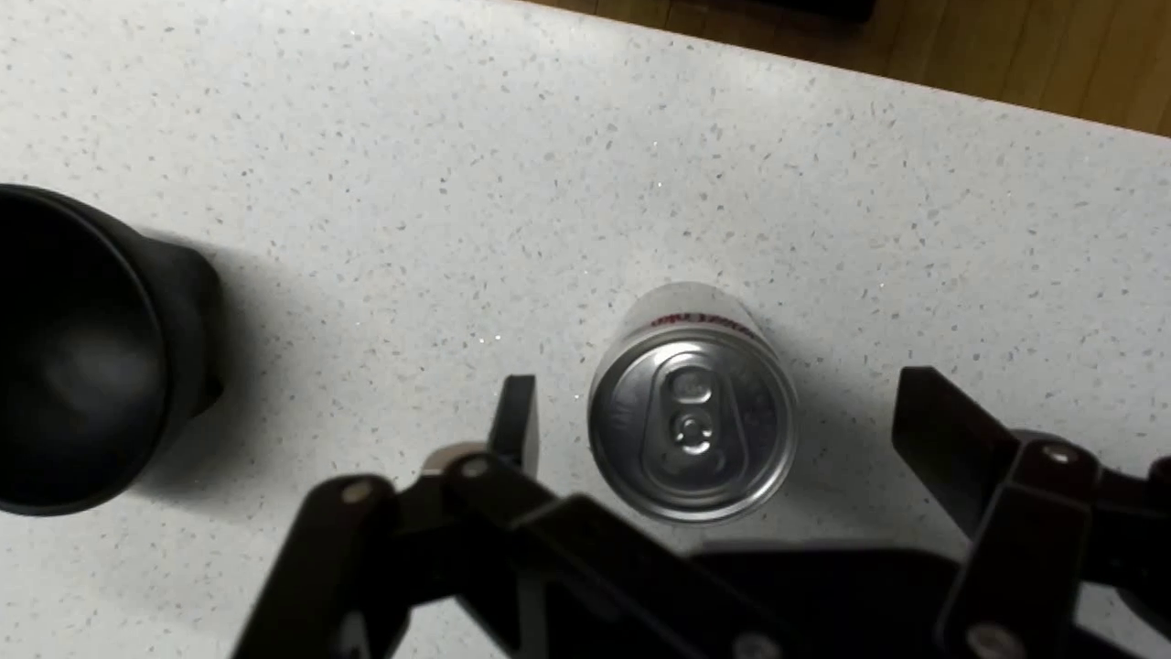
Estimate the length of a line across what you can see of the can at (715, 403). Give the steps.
Real size: about 5.3 cm
Edges: (588, 403), (796, 403)
Size in the image = 796 - 588 = 208 px
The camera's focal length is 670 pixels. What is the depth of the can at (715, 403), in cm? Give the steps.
Depth = focal length * real size / size in the image = 670 * 5.3 / 208 = 17.1 cm
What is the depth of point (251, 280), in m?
0.29
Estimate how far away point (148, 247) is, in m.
0.25
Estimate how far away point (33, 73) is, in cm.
28.8
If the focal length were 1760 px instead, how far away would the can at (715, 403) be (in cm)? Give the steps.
Depth = focal length * real size / size in the image = 1760 * 5.3 / 208 = 44.8 cm
